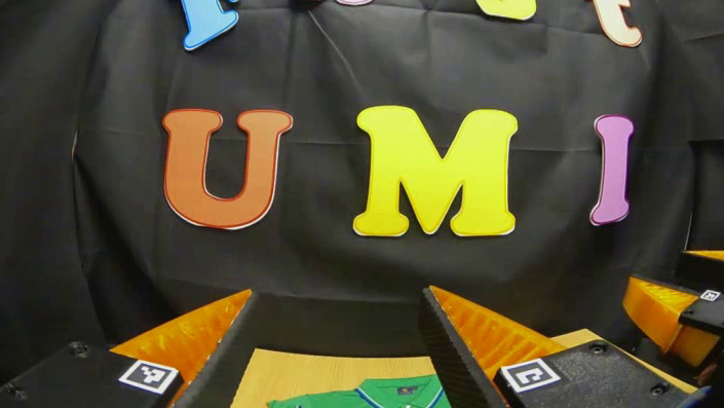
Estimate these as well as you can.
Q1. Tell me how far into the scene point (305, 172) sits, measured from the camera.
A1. Its depth is about 0.295 m.

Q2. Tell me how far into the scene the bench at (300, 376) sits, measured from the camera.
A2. Its depth is about 0.270 m.

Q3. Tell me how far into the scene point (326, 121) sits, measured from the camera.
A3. Its depth is about 0.290 m.

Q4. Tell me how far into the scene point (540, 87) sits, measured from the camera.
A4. Its depth is about 0.291 m.

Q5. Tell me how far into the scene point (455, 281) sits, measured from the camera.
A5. Its depth is about 0.312 m.

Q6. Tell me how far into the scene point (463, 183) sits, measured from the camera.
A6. Its depth is about 0.299 m.

